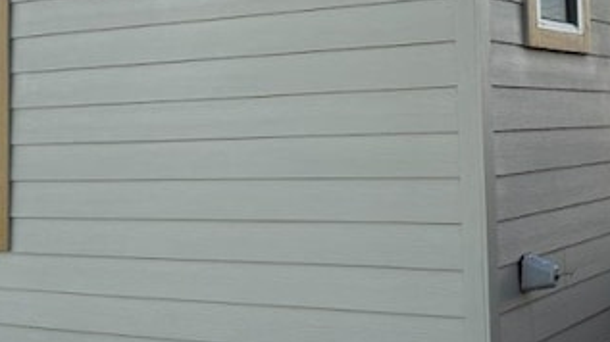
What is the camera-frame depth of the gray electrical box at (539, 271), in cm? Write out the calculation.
Edge pixels: (518, 273), (562, 273)
Actual size across the line of sight ≈ 15.8 cm
Size in the image = 562 − 518 = 44 px
Focal length ≈ 1060 px
Distance = focal length × actual size / size in the image = 1060 × 15.8 / 44 = 380.6 cm
